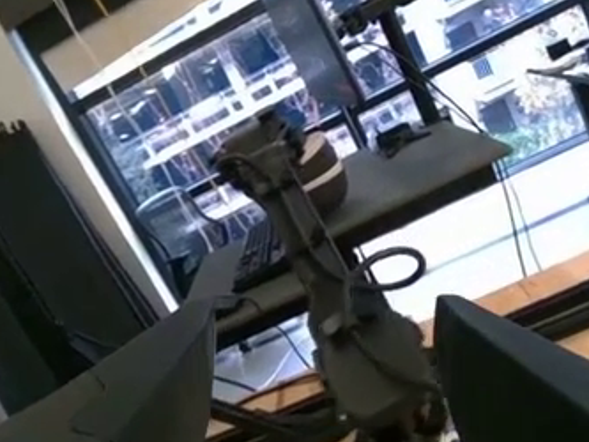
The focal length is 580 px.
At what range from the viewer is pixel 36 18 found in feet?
11.039

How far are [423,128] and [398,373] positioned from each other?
3.779 ft

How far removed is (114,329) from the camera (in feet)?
10.437

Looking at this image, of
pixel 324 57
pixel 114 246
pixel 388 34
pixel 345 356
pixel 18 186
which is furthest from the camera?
pixel 114 246

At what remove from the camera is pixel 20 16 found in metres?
3.296

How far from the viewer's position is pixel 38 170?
325.1 cm

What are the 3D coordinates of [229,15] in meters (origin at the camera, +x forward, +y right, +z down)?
(3.359, -0.386, -1.211)

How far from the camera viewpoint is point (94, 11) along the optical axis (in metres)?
3.351

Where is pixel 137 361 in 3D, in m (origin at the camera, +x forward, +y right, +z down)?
(0.076, -0.021, 0.019)

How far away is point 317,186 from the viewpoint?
1.090m

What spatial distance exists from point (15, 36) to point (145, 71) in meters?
0.797

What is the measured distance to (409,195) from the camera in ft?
3.511

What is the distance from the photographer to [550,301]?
76.3 centimetres

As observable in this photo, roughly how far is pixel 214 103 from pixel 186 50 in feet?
1.154

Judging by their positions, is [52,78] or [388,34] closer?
[388,34]

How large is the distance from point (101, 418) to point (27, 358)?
322.4cm

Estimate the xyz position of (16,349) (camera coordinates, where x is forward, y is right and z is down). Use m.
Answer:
(2.892, -1.425, 0.657)

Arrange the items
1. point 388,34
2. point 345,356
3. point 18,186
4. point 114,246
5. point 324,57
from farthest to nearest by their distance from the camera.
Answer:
point 114,246, point 18,186, point 388,34, point 324,57, point 345,356

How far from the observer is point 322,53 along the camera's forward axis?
1.073m

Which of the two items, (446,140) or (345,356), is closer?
(345,356)

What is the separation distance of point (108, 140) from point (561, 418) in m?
3.707

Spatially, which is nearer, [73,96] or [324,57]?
[324,57]

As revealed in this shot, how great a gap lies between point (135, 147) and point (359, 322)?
332.9 cm
